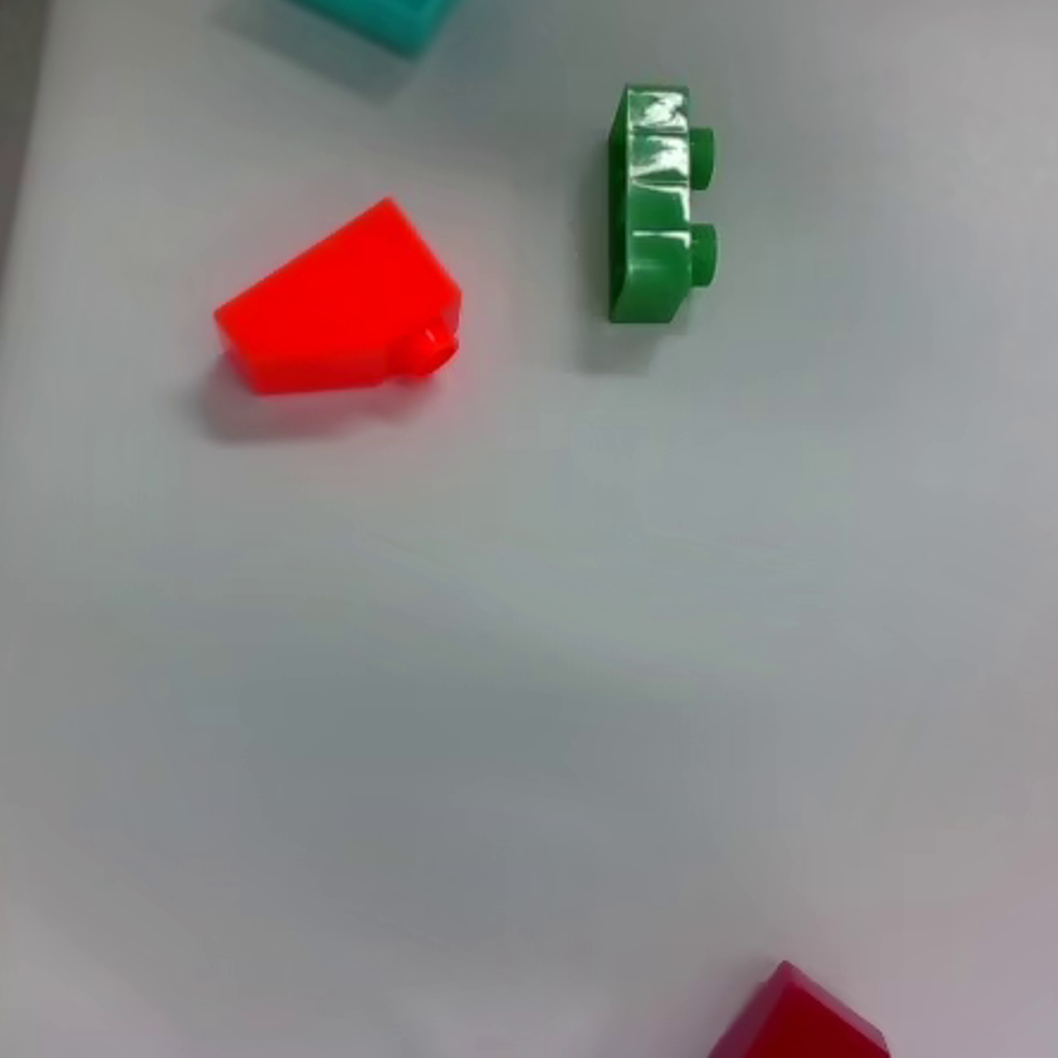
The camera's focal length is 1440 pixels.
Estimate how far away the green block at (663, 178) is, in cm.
20.7
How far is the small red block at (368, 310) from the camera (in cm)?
21.0
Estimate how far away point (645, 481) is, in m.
0.214
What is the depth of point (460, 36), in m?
0.233
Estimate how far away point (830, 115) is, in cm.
22.7
